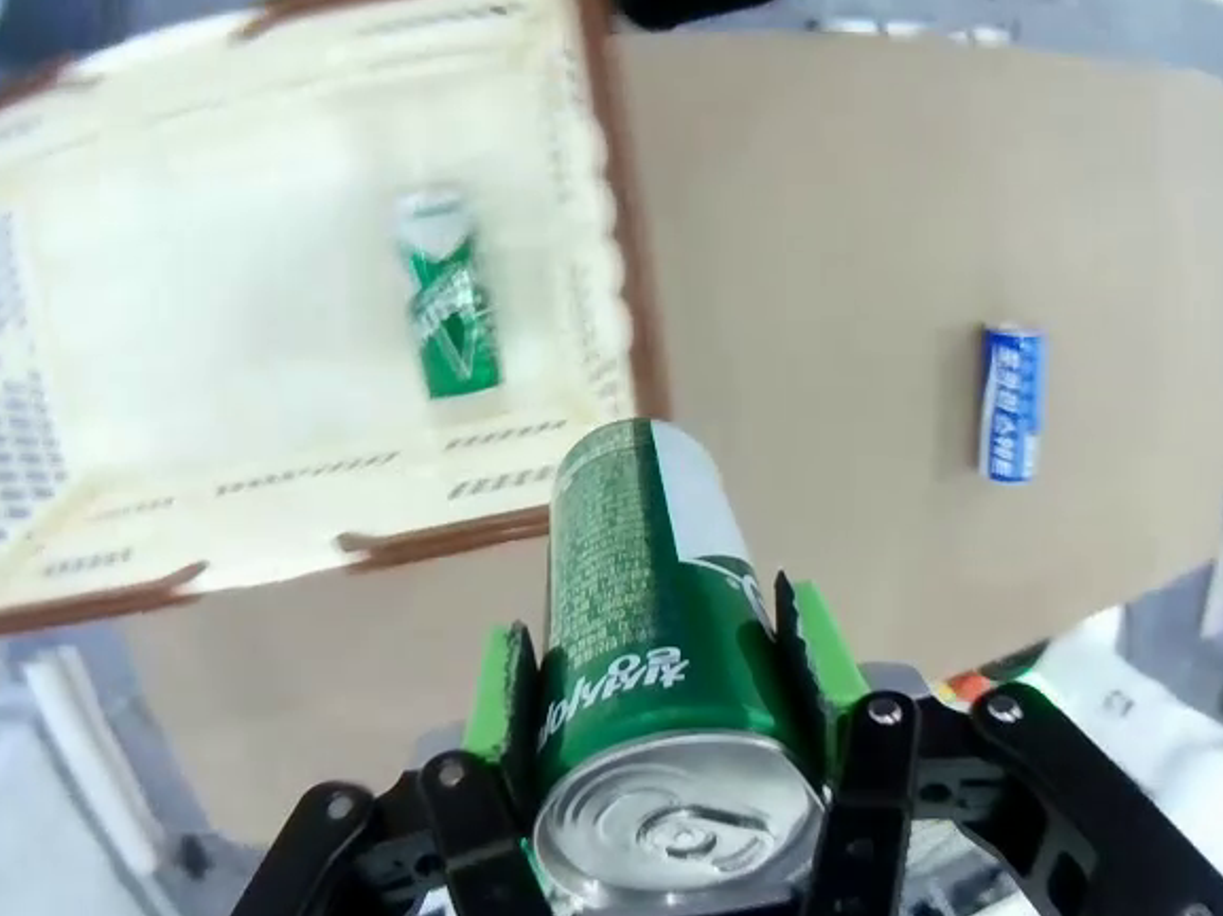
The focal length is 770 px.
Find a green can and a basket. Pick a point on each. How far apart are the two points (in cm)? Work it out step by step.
Green can: at (435, 225), depth ≈ 43.7 cm
Basket: at (185, 410), depth ≈ 46.9 cm
Offset in the image plane ≈ 21.6 cm
Depth offset = 46.9 - 43.7 = 3.2 cm
Total distance = sqrt(offset in the image plane^2 + depth offset^2) = sqrt(21.6^2 + 3.2^2) = 21.8 cm
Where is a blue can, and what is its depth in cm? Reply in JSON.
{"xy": [1014, 348], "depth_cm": 56.7}
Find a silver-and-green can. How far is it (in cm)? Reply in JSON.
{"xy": [675, 791], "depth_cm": 10.3}
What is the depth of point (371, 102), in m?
0.448
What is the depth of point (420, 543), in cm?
32.9
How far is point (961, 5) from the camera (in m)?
1.422
